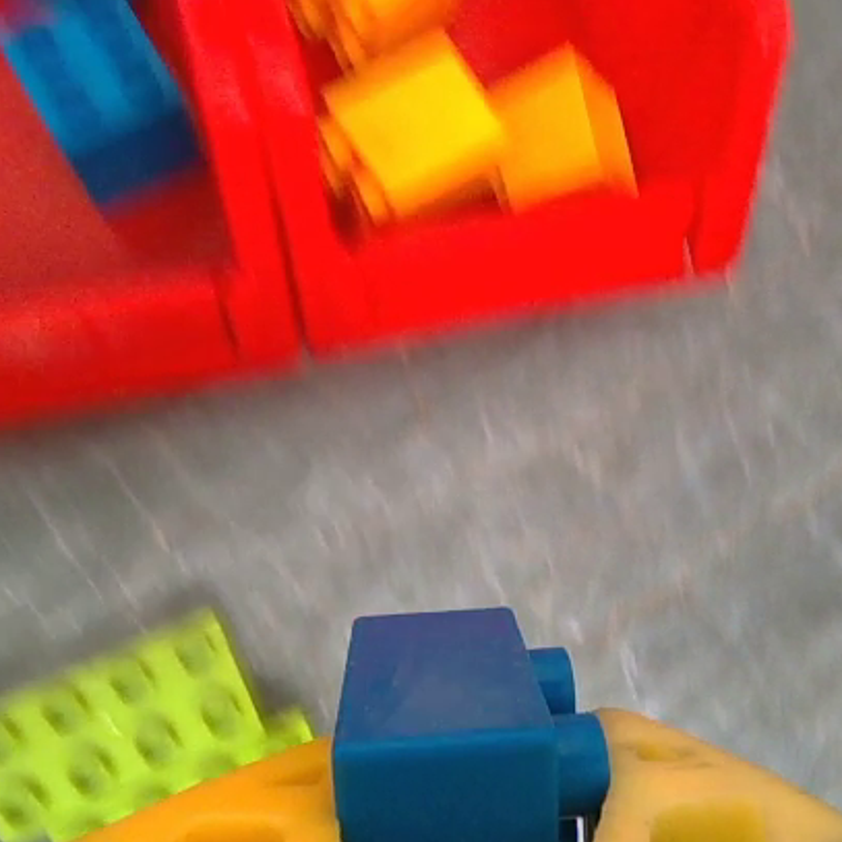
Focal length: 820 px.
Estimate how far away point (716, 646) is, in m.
0.24
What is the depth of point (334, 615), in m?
0.23
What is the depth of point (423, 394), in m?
0.24
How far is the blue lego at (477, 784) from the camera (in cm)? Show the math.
Physical size ≈ 2.5 cm
Edges: (336, 784), (607, 784)
Size in the image = 607 - 336 = 271 px
Depth = focal length × physical size / size in the image = 820 × 2.5 / 271 = 7.6 cm
